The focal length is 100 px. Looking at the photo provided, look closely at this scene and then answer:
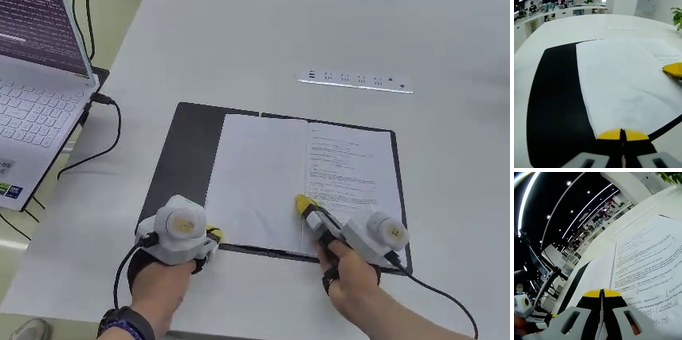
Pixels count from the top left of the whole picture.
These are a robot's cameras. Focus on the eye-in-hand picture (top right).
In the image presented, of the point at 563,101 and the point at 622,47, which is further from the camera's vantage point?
the point at 622,47

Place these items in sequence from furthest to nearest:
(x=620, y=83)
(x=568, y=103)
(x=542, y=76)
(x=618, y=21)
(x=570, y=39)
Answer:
(x=618, y=21) > (x=570, y=39) > (x=542, y=76) > (x=620, y=83) > (x=568, y=103)

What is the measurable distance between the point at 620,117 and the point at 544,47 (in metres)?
0.334

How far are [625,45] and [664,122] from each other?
24.0 cm

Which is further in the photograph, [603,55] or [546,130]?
[603,55]

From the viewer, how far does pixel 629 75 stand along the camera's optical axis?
187 mm

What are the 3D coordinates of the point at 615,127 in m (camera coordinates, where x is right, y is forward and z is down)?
(0.021, 0.120, 0.057)

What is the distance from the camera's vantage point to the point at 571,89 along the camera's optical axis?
173 mm

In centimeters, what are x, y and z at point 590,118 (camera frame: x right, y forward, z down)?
(-1.2, 13.3, 4.8)

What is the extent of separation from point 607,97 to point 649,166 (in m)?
0.120

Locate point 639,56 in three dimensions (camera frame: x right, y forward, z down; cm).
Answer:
(10.6, 23.4, -7.1)

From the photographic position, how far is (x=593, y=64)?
217 millimetres

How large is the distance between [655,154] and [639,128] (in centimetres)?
6.9

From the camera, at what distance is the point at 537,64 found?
23.3 cm

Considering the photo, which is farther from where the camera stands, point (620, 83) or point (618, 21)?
point (618, 21)

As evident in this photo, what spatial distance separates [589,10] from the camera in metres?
3.814

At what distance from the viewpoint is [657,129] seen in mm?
111

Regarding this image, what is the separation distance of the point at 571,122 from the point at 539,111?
6.3cm

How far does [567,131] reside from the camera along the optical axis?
12.2 centimetres

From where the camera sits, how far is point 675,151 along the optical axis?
3.33 inches

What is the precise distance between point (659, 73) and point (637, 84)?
6.6 cm

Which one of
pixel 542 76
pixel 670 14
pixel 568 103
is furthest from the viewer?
pixel 670 14
